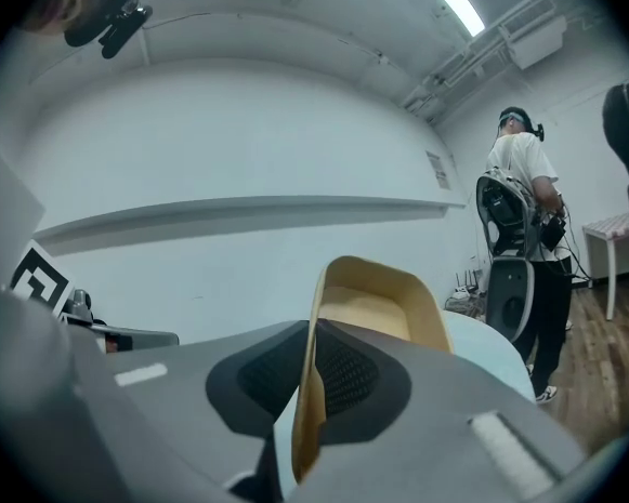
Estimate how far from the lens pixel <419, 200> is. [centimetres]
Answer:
It's roughly 152.1 cm from the lens.
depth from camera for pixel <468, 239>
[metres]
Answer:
It's roughly 2.024 m from the lens.
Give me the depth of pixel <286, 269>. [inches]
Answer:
Close to 41.4 in.
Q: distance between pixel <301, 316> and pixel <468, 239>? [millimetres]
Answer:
2782 mm or so.
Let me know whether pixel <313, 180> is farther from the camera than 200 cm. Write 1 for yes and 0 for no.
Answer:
0
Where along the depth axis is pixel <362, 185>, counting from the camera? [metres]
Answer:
Somewhere near 1.213 m.
